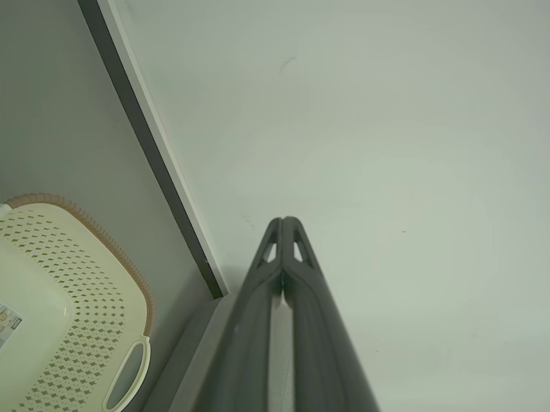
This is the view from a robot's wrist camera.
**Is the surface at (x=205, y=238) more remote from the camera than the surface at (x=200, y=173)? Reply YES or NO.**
YES.

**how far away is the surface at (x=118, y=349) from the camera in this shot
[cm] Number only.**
42

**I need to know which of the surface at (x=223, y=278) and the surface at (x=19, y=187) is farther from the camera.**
surface at (x=223, y=278)

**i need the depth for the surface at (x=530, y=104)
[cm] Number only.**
48

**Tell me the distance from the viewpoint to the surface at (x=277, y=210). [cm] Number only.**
70

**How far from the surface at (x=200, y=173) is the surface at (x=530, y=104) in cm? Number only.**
67

